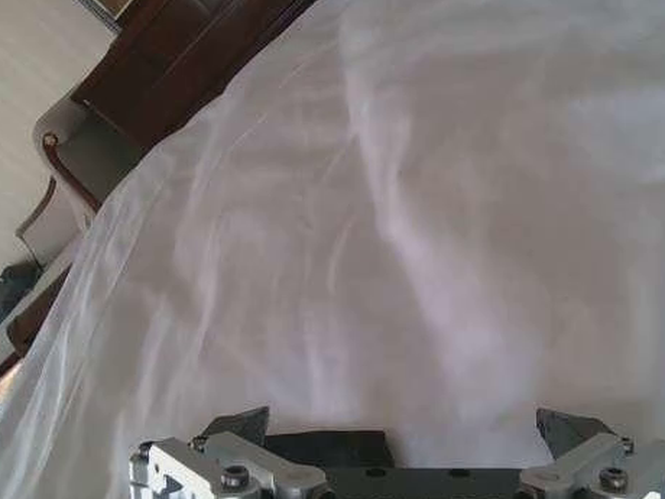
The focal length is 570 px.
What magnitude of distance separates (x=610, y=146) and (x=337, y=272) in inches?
7.26

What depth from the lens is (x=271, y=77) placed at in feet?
3.06

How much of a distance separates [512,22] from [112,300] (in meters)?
0.54

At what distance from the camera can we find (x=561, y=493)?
0.11m

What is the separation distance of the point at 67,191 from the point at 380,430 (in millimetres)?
2813

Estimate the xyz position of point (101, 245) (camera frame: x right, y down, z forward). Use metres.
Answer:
(-0.422, -0.006, 1.077)

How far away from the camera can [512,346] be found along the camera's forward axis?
9.30 inches

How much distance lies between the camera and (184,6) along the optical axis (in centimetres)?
259.9

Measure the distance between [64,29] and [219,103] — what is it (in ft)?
7.76

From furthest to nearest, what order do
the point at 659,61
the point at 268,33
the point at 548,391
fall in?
the point at 268,33
the point at 659,61
the point at 548,391

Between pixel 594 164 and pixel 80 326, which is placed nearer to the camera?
pixel 594 164

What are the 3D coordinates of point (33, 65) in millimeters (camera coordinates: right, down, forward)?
(-1564, -961, 3168)

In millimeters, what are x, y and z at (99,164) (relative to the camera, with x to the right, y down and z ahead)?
(-1124, -408, 2863)

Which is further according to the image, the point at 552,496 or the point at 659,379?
the point at 659,379

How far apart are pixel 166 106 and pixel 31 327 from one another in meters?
1.53

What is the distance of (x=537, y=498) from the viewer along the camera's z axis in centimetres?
11.3

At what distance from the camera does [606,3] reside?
0.34 m

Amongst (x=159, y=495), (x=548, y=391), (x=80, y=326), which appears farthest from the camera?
(x=80, y=326)

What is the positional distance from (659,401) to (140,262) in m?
0.67

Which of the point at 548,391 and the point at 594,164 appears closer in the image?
the point at 548,391

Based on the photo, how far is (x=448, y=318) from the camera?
276mm

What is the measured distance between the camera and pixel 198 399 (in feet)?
1.28

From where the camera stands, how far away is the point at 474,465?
0.723 ft
